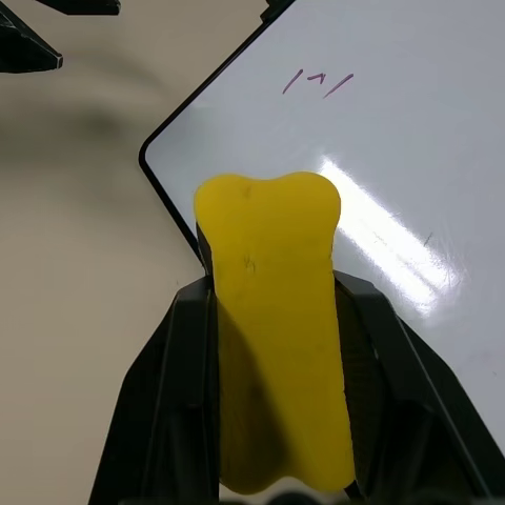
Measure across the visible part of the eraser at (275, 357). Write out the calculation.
Actual size: about 6.1 cm
Edge pixels: (265, 180), (282, 476)
Apparent size = sqrt((282 - 265)^2 + (476 - 180)^2) = 296 px
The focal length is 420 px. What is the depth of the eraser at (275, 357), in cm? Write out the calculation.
Distance from the camera = focal length * actual size / apparent size = 420 * 6.1 / 296 = 8.7 cm
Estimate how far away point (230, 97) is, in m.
0.23
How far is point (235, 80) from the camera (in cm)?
22.7
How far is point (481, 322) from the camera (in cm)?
13.8
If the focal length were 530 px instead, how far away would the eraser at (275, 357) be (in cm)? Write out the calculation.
Distance from the camera = focal length * actual size / apparent size = 530 * 6.1 / 296 = 10.9 cm
